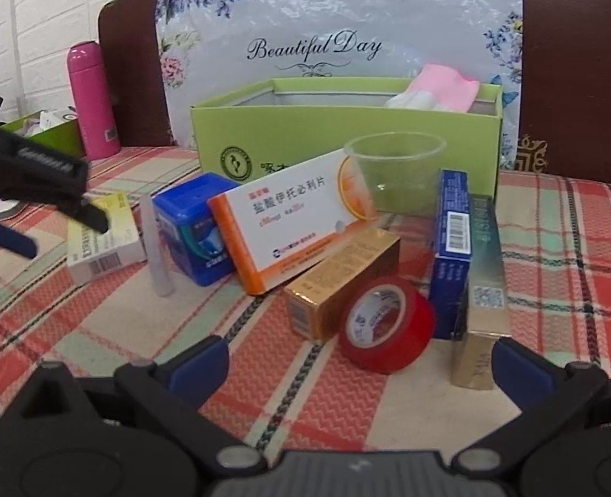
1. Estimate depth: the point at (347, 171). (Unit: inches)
Roughly 11.7 inches.
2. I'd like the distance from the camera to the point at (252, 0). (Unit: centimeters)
Roughly 44.2 centimeters.
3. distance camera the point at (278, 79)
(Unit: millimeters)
Roughly 482 millimeters.
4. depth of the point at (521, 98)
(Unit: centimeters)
Roughly 37.4 centimeters.
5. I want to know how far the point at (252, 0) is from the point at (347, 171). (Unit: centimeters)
Roughly 30.6 centimeters.
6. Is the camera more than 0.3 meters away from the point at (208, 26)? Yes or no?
Yes.
